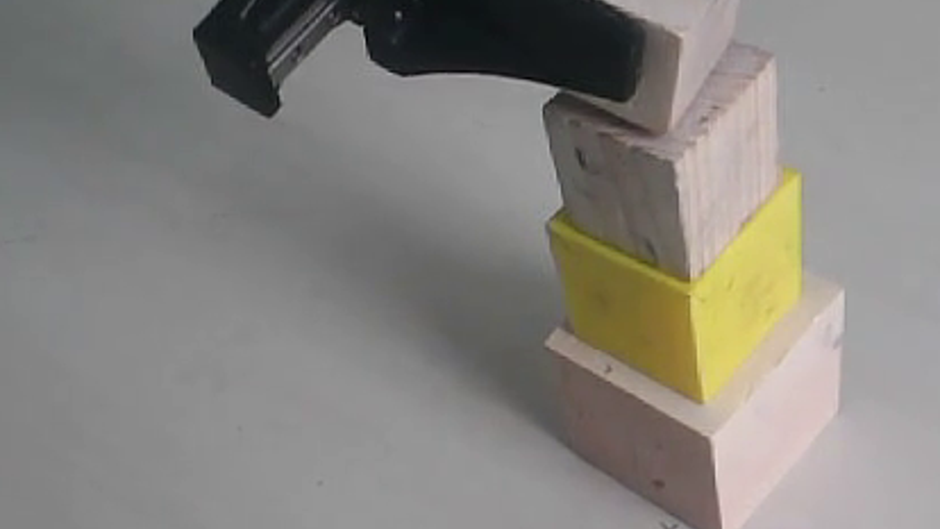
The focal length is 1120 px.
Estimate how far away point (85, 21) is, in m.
0.75
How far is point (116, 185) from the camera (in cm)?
65.0
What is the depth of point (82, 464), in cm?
53.5
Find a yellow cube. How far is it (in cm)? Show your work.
Pixel: (684, 332)
Endpoints: (568, 318), (801, 276)
Size in the image = √((801 - 568)² + (318 - 276)²) = 237 px
Real size ≈ 8.3 cm
Depth = focal length · real size / size in the image = 1120 · 8.3 / 237 = 39.2 cm
